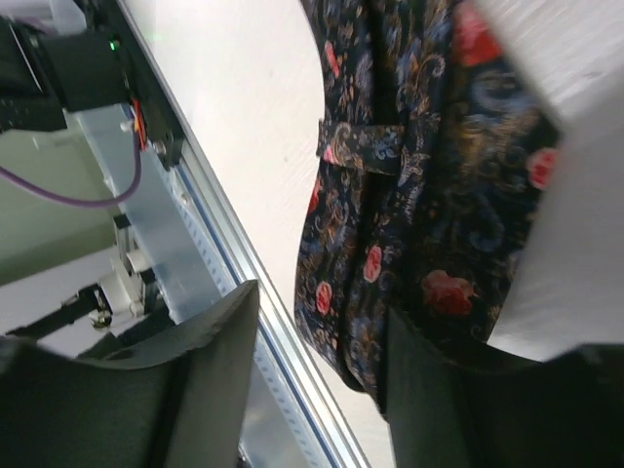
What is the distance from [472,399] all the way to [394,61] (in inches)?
4.11

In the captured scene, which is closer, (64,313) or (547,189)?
(547,189)

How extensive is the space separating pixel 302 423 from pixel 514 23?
0.342m

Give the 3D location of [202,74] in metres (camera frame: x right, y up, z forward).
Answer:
(-0.084, 0.119, 0.276)

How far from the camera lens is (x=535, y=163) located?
0.107 m

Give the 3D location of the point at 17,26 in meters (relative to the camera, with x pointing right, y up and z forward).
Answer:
(-0.227, 0.160, 0.289)

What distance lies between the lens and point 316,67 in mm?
182

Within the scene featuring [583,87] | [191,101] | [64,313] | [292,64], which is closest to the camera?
[583,87]

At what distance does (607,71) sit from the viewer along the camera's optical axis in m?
0.099

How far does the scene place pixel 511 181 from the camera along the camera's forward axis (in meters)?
0.113

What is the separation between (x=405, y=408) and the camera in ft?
0.336

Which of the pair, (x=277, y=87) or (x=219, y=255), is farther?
(x=219, y=255)

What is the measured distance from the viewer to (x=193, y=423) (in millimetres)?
79

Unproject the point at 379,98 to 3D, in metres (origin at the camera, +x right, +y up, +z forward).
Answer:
(0.020, 0.048, 0.132)

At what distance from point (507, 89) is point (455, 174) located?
0.090 ft

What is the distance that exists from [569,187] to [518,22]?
5.0cm

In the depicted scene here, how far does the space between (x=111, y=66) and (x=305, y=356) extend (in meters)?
0.293

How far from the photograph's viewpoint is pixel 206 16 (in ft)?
0.795

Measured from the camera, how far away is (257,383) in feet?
1.377

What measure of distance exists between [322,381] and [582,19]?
26.5 cm

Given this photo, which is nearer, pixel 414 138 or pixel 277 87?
pixel 414 138

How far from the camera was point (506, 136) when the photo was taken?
109 millimetres

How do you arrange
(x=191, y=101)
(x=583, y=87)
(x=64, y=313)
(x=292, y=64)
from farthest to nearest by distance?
(x=64, y=313) > (x=191, y=101) > (x=292, y=64) > (x=583, y=87)
